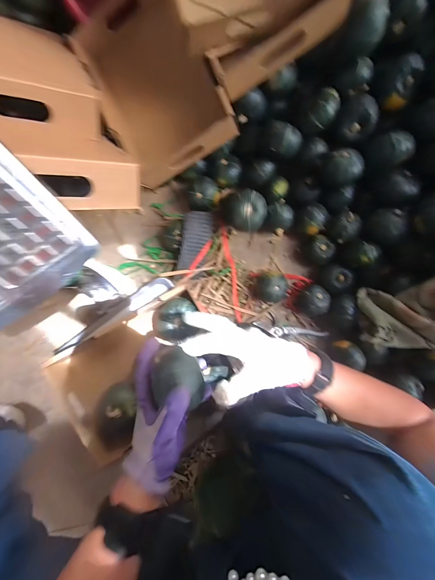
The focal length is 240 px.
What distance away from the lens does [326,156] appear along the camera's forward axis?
0.510 metres

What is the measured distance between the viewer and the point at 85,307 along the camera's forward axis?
596 millimetres

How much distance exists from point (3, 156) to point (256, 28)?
0.425 metres

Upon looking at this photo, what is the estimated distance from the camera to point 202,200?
54.9 centimetres

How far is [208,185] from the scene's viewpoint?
0.549 metres

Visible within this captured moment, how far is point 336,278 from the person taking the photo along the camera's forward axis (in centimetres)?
56.4

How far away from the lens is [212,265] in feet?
1.969

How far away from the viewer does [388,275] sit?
0.518 metres

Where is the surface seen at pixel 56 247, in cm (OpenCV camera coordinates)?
(-18.6, -5.0, 28.0)

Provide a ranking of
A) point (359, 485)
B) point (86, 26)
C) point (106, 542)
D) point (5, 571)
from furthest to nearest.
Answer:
point (86, 26) → point (5, 571) → point (106, 542) → point (359, 485)

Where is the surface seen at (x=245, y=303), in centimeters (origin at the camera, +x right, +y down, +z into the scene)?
(7.1, 3.2, 60.3)

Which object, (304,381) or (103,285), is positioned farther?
(103,285)

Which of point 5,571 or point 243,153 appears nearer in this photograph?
point 5,571

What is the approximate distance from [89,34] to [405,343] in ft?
2.828

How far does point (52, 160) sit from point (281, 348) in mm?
392

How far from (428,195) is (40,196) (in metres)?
0.623

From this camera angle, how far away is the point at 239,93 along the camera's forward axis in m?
0.450

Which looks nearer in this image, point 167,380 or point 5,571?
point 167,380

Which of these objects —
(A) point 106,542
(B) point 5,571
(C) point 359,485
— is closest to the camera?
(C) point 359,485

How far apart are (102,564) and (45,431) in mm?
437

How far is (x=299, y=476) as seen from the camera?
23.4 centimetres

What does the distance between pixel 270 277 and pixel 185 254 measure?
0.659 feet

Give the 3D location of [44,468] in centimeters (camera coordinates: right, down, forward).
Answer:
(-38.9, 40.3, 54.5)
